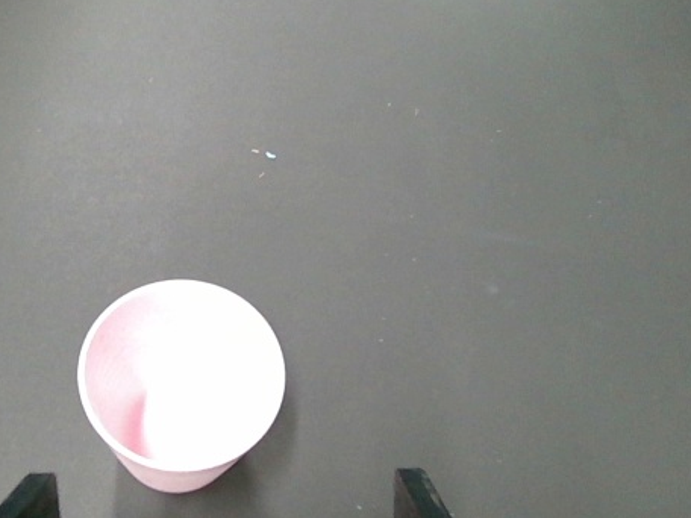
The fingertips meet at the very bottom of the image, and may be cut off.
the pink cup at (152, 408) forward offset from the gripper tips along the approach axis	12 centimetres
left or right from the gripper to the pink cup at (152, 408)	left
